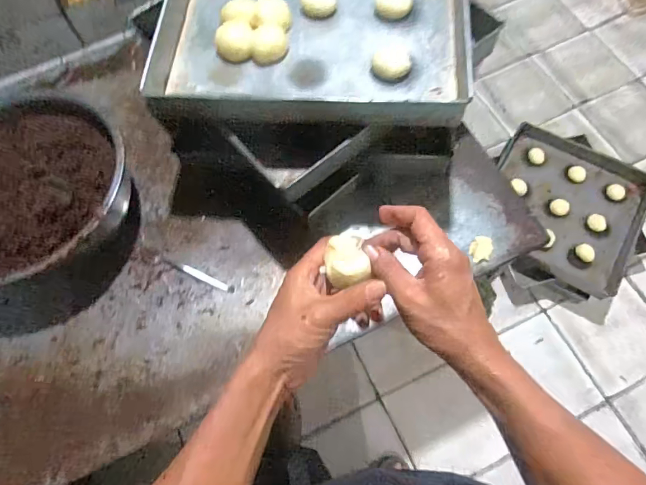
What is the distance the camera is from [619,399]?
1.286m

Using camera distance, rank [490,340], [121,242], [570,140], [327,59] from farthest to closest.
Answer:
[570,140], [121,242], [327,59], [490,340]

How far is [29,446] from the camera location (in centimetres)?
65.1

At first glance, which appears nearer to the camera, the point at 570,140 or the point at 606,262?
the point at 606,262

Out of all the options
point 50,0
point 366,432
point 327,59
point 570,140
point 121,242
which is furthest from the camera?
point 50,0

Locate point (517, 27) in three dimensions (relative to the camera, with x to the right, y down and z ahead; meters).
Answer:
(0.784, -0.869, 1.753)

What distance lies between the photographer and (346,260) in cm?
38.3

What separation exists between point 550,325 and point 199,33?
1.274 metres

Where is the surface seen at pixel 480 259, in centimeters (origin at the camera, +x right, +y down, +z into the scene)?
(25.8, 2.8, 71.3)

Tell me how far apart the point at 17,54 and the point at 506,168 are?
6.358 ft

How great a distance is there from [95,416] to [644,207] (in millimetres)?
1588

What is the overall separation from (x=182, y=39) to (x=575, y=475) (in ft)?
2.415

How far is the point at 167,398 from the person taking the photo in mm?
668

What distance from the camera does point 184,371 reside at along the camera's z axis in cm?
67.7

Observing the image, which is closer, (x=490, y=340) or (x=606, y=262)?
(x=490, y=340)

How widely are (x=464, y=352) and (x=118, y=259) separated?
615 mm

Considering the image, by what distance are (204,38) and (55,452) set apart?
0.671 m

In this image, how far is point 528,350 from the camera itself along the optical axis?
1365mm

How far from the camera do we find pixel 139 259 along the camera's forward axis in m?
0.745

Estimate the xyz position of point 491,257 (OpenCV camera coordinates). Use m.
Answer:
(0.276, 0.024, 0.715)

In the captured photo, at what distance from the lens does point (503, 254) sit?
2.388 ft

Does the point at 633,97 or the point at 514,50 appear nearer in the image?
the point at 633,97

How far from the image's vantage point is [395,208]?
0.386 metres
